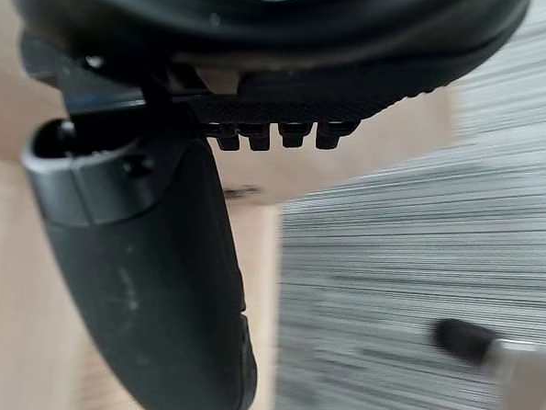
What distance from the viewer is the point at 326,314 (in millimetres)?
636

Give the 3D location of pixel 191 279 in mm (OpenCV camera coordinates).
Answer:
(-17, 16, 59)

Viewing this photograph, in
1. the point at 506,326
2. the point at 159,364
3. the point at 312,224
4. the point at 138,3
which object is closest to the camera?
the point at 138,3

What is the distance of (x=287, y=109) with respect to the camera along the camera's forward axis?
0.074 metres

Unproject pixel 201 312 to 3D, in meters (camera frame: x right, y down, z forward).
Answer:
(-0.016, 0.024, 0.063)

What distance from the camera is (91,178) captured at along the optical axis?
4.7 cm

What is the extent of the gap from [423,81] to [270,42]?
36mm

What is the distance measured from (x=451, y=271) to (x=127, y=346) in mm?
608

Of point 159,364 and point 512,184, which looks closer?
point 159,364

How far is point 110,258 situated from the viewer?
5.2 centimetres

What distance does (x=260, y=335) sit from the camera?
2.184 feet

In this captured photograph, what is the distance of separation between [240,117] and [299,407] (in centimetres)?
72.2

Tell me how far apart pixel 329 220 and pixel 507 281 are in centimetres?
35.8

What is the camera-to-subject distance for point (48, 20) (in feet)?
0.148

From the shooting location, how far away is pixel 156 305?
57 mm

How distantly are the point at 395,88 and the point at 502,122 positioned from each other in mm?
652

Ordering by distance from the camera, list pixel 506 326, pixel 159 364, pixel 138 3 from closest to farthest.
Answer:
pixel 138 3 → pixel 159 364 → pixel 506 326

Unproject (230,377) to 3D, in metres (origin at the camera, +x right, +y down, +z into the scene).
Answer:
(-0.011, 0.047, 0.075)

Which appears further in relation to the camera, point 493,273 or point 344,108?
point 493,273

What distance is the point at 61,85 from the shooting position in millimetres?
51

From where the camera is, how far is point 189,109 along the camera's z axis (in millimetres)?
66

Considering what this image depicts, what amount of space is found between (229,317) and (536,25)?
823mm
